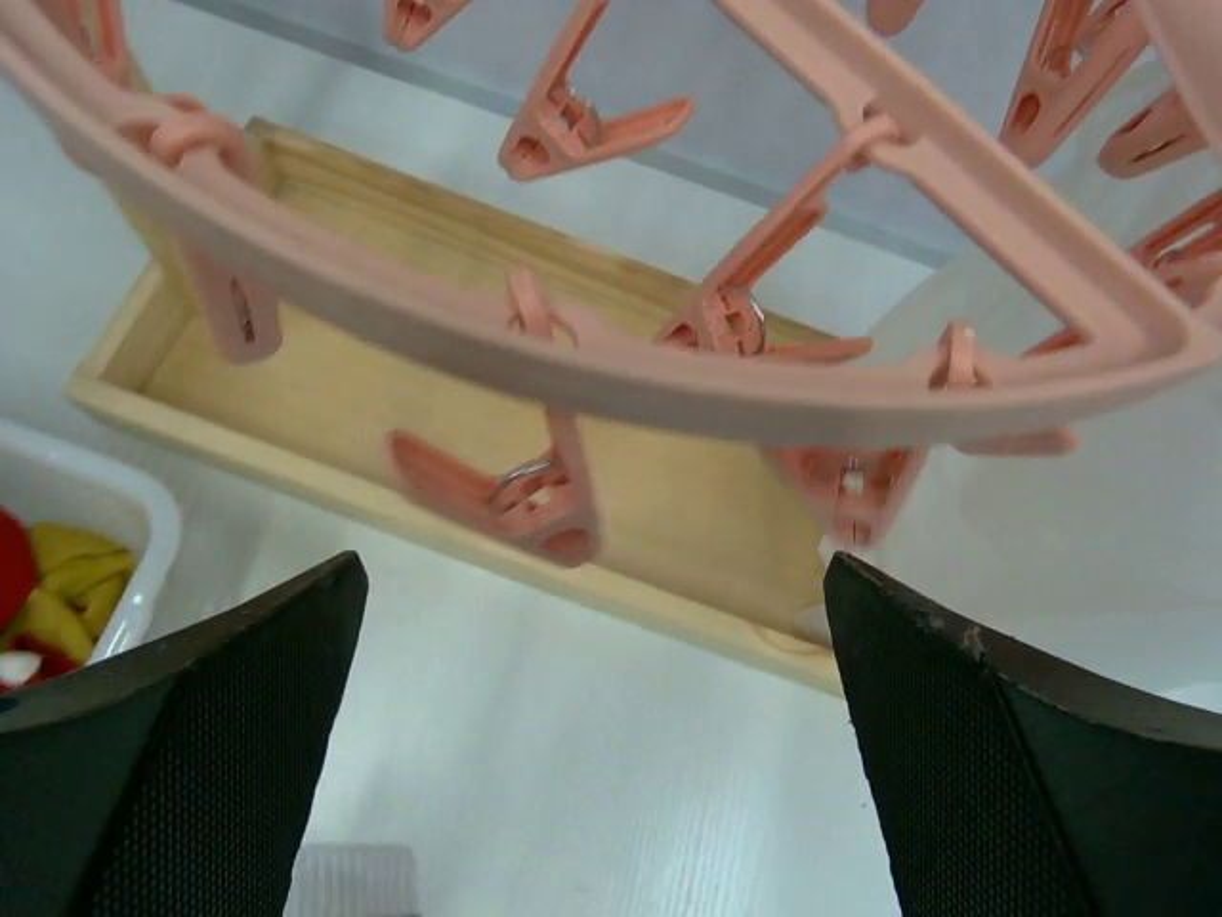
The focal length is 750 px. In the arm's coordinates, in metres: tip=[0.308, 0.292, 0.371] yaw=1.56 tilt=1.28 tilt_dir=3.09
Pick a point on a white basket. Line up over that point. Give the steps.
White basket: pixel (52, 482)
Where the gripper would land: (520, 716)
Error right in the image ~ -0.262 m
Error up in the image ~ 0.111 m
Image right, in the arm's axes = (cos(yaw), sin(yaw)) = (cos(1.56), sin(1.56)) = (0.011, 1.000)
Image up, in the arm's axes = (-sin(yaw), cos(yaw)) = (-1.000, 0.011)
Move = error right * image right + error up * image up = -0.262 * (0.011, 1.000) + 0.111 * (-1.000, 0.011) = (-0.114, -0.261) m
New position = tip + move = (0.308, 0.292) + (-0.114, -0.261) = (0.194, 0.031) m
Distance to move = sqrt((-0.114)**2 + (-0.261)**2) = 0.285 m
Lined up to begin with (within 0.02 m)? 0.285 >= 0.02, so no
